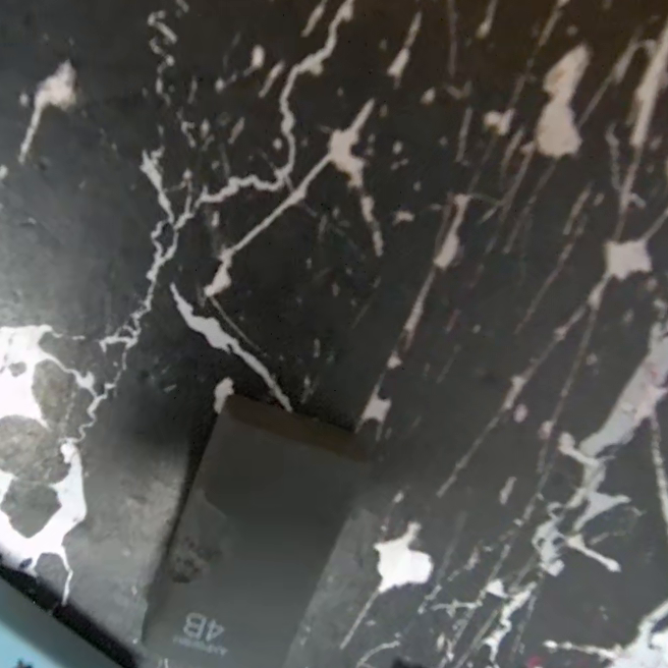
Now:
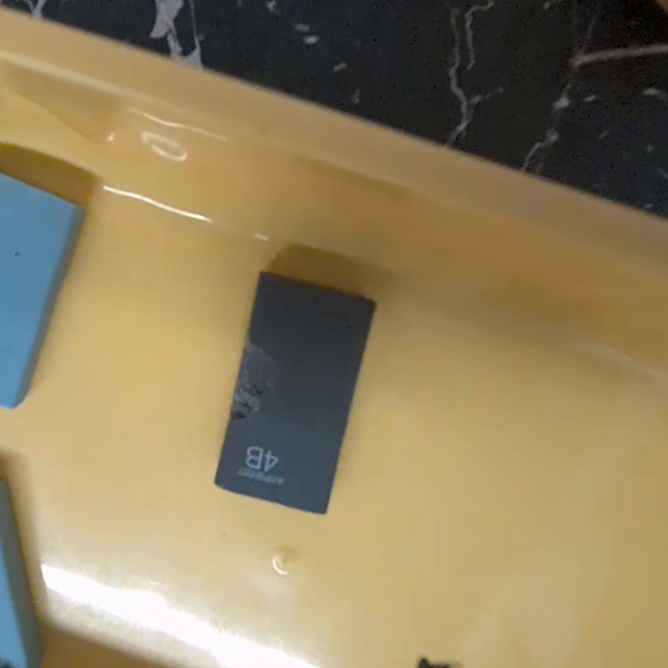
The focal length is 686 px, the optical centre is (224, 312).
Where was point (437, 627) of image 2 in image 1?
out of view
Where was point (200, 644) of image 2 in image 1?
out of view
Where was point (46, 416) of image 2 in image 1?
out of view
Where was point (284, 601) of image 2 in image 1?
out of view
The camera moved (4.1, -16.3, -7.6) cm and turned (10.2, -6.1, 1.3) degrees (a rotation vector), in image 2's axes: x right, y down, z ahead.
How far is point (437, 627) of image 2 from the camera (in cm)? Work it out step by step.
In image 1: out of view, so can't triangulate
Estimated depth ≈ 15.5 cm
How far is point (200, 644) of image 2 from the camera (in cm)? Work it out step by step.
In image 1: out of view, so can't triangulate
Estimated depth ≈ 15.9 cm
